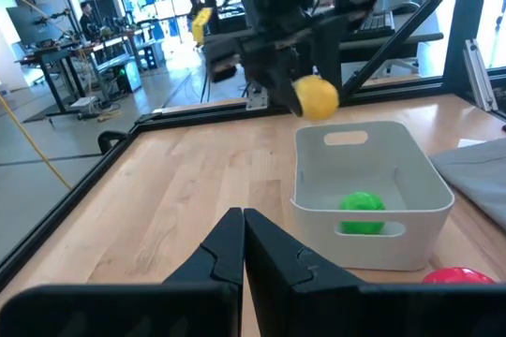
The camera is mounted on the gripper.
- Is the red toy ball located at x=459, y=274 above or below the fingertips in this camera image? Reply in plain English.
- In the camera image, the red toy ball located at x=459, y=274 is below the fingertips.
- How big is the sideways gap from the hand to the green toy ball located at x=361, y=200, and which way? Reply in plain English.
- The lateral shift required before the jaws line up with the green toy ball located at x=361, y=200 is 0.142 m to the right.
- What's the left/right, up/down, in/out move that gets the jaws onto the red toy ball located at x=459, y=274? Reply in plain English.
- Expressed in the hand's own frame, the displacement to the red toy ball located at x=459, y=274 is 0.180 m to the right, 0.101 m down and 0.098 m forward.
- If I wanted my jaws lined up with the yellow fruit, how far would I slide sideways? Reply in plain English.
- The lateral shift required before the jaws line up with the yellow fruit is 0.083 m to the right.
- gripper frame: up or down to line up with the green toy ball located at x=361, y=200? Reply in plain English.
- To aim directly at the green toy ball located at x=361, y=200, the end effector must shift, in its own frame, down.
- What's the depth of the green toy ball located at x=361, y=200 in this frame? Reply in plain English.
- The distance from the camera to the green toy ball located at x=361, y=200 is 0.321 m.
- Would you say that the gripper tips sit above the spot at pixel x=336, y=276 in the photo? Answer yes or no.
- Yes.
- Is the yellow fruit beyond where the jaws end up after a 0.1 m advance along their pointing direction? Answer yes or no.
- Yes.
